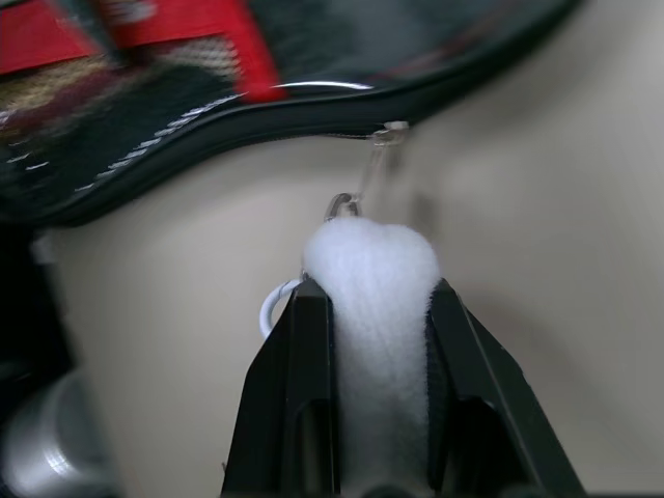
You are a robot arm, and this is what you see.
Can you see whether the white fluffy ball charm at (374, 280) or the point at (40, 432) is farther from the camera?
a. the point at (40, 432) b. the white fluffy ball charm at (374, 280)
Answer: a
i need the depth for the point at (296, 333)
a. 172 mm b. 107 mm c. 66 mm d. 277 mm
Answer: c
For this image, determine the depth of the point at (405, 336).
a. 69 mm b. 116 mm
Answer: a
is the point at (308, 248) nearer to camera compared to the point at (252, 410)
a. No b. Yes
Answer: a
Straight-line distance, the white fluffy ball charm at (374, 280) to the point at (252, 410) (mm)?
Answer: 30 mm
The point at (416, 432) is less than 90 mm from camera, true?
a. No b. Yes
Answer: b
